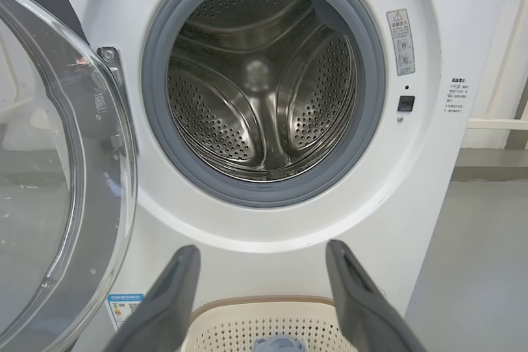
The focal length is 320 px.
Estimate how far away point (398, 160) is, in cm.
48.3
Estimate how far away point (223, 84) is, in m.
0.714
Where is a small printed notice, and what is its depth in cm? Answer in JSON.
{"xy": [458, 87], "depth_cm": 42.4}
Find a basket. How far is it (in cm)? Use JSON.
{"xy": [238, 321], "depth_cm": 55.4}
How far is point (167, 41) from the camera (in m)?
0.381
